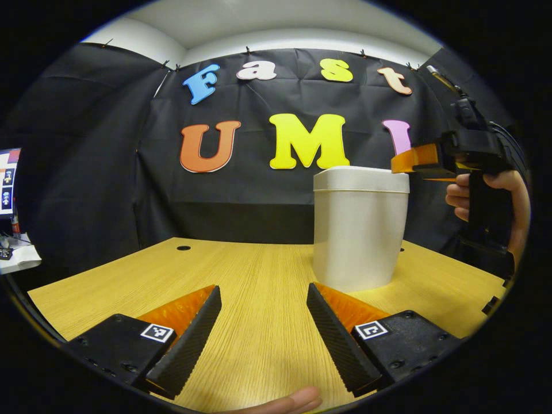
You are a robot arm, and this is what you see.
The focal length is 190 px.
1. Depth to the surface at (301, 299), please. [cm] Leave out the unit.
31.0
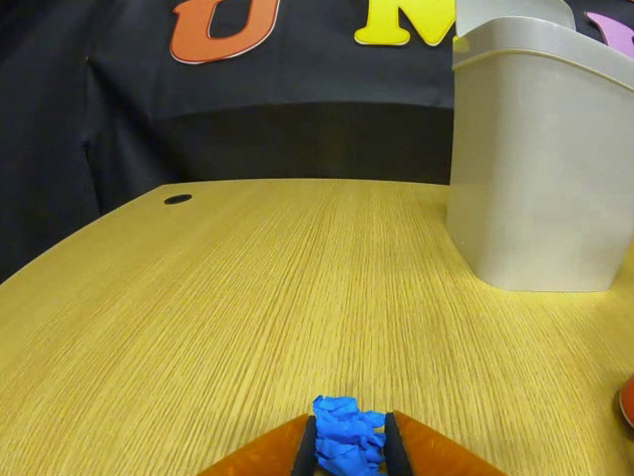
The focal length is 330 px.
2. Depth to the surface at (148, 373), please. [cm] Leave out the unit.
17.2
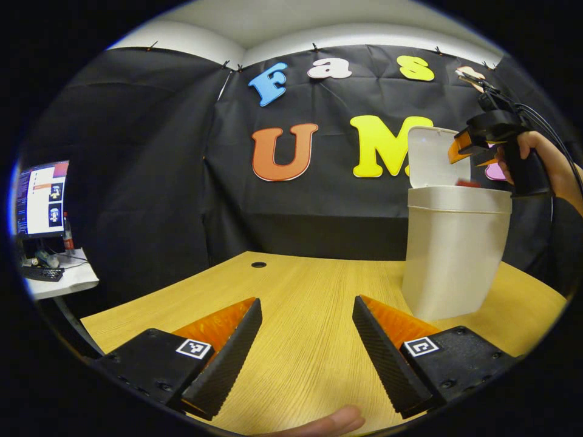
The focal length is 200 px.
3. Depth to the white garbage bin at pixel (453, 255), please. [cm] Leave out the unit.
22.3
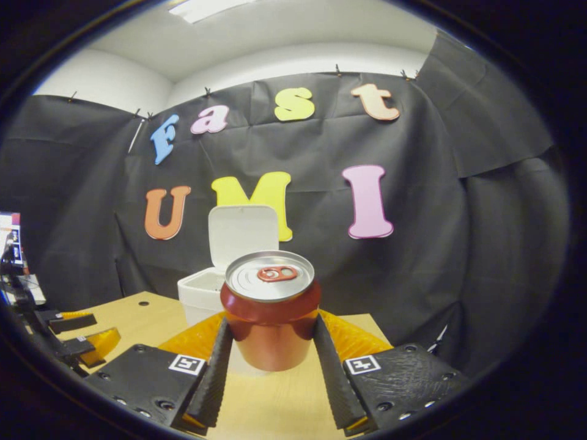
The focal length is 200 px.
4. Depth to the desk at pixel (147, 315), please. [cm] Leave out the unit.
55.1
